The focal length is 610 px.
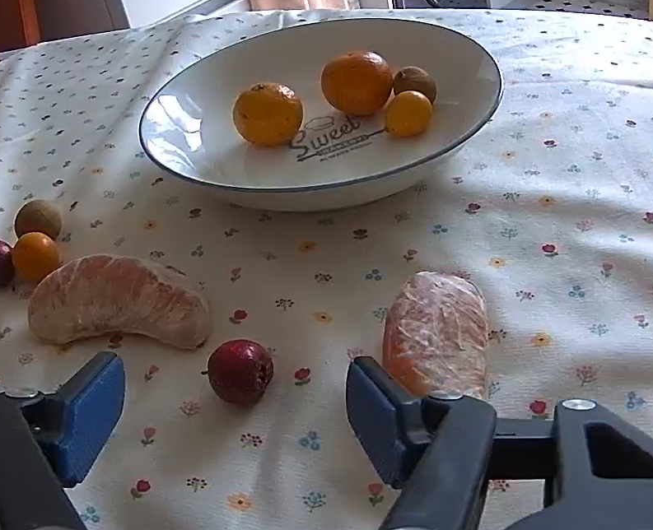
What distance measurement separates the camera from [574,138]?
1.065 ft

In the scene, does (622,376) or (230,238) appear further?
(230,238)

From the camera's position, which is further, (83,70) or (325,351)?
(83,70)

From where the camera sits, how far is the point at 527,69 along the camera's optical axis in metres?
0.400

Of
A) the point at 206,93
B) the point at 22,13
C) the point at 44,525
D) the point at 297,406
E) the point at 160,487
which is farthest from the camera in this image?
the point at 22,13

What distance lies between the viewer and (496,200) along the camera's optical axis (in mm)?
296

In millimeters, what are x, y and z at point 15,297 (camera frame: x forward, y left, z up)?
(294, 162, -19)

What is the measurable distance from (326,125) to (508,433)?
0.298m

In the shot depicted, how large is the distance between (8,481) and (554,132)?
33.4 cm

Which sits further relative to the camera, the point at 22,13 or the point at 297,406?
the point at 22,13

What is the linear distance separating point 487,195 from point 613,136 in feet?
0.312

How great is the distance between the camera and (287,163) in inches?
13.43

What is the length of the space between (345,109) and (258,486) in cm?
23.6

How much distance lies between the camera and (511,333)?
9.19 inches

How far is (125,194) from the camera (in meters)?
0.353

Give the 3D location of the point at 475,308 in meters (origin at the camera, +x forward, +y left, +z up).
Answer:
(0.235, -0.058, -0.017)

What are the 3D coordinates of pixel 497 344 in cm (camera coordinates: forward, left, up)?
(23.2, -6.7, -3.1)

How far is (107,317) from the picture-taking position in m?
0.259

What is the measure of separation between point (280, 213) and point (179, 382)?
111mm

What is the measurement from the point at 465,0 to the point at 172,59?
1765mm

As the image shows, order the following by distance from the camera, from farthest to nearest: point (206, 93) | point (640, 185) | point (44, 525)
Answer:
point (206, 93)
point (640, 185)
point (44, 525)

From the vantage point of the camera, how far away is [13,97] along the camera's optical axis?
0.504 metres

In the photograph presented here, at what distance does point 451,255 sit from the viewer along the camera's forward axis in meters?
0.273
